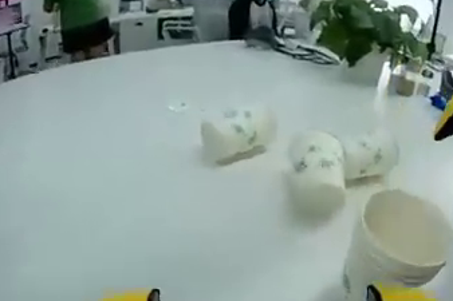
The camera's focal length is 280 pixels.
If the rule is 'grab the white paper cup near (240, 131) unless it is farther from the camera than the potted plant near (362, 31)', should the white paper cup be grabbed?
Answer:
yes
To push the potted plant away from the white paper cup, should I put my hand on the left or right side of the potted plant, as seen from the camera?
Answer:
left
Panning which way, right or left, would carry the potted plant out of view before it ever reaches the centre?
Answer:
left
Suppose the white paper cup and the potted plant were shifted, keeping their distances from the camera, so it looked straight through both. Which would be at the back, the potted plant or the white paper cup?
Answer:
the potted plant
